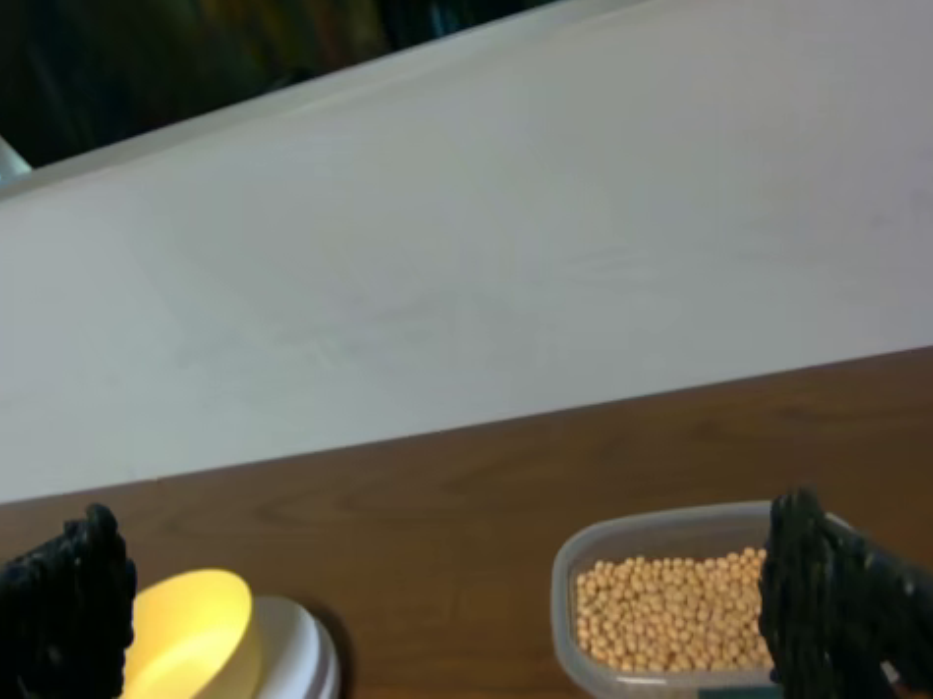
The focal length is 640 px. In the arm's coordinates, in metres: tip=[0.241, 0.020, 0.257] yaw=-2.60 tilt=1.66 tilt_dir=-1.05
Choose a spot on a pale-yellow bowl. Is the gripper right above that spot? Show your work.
Pale-yellow bowl: pixel (193, 656)
Spot straight below the gripper: below the picture
Error right in the picture ≈ -0.235 m
Error up in the picture ≈ 0.250 m
Picture right, in the arm's axes = (cos(yaw), sin(yaw)) = (cos(-2.60), sin(-2.60)) = (-0.857, -0.516)
Picture up, in the arm's axes = (-sin(yaw), cos(yaw)) = (0.516, -0.857)
Move = error right * picture right + error up * picture up = -0.235 * (-0.857, -0.516) + 0.250 * (0.516, -0.857) = (0.330, -0.093) m
Goal = tip + move = (0.241, 0.020) + (0.330, -0.093) = (0.571, -0.073) m
Distance to move = sqrt(0.330^2 + (-0.093)^2) = 0.343 m
Lined up (within 0.02 m)? 0.343 >= 0.02, so no
